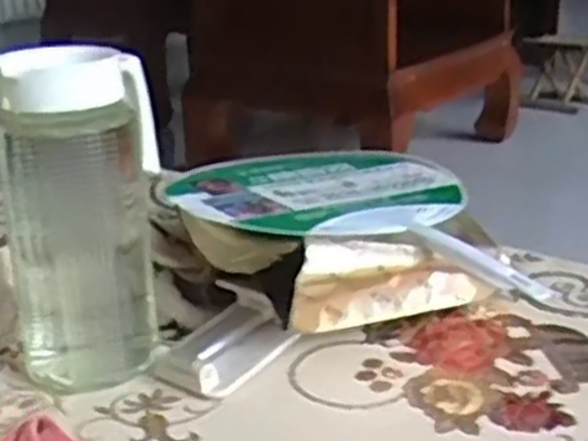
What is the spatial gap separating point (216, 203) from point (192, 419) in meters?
0.162

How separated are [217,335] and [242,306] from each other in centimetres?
2.5

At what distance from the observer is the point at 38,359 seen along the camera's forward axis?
590 mm

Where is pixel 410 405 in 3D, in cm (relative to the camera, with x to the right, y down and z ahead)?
(7.0, 11.2, 55.6)

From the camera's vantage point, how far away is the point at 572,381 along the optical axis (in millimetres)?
576

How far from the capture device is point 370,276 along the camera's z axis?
0.571 m

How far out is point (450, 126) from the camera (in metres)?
2.916

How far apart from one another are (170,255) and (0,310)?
11.8 centimetres

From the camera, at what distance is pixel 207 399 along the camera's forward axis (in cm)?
56.6

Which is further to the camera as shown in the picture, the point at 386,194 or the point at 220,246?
the point at 386,194

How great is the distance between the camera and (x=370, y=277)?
1.880ft

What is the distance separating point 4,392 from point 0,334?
47mm

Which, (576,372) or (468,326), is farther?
(468,326)

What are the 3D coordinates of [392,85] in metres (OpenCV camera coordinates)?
(0.249, -0.340, 2.311)

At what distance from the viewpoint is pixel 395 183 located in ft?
2.316

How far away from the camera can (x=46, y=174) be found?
1.818ft

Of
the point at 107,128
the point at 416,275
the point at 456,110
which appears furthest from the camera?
the point at 456,110

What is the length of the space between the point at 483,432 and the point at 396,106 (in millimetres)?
1864

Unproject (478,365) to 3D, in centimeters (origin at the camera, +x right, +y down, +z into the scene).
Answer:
(12.2, 9.6, 60.6)

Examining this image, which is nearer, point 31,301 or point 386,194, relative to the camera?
point 31,301

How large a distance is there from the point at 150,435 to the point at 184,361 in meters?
0.055

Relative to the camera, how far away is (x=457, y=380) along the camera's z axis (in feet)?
1.916

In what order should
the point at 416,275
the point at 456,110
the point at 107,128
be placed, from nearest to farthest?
the point at 107,128 < the point at 416,275 < the point at 456,110
